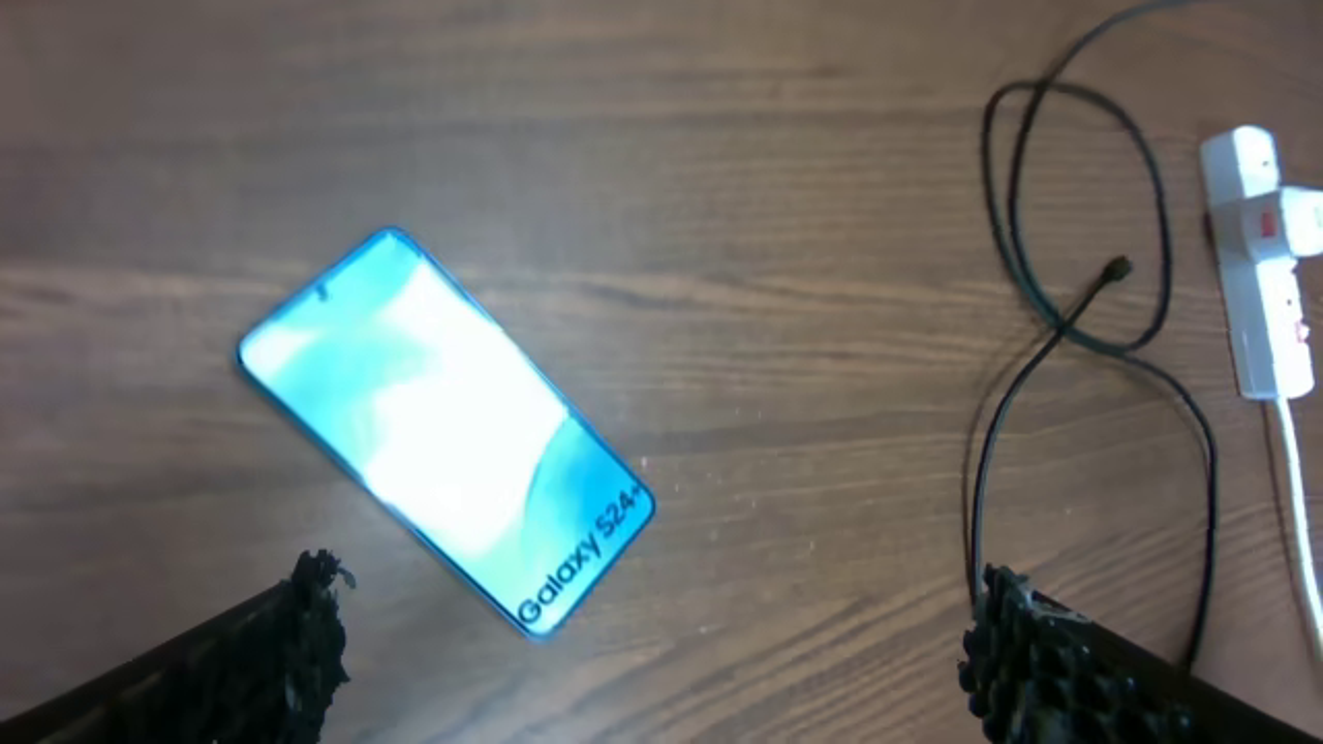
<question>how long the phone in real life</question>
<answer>156 mm.</answer>
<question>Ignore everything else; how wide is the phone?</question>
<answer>76 mm.</answer>
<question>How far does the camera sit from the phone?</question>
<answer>248 mm.</answer>
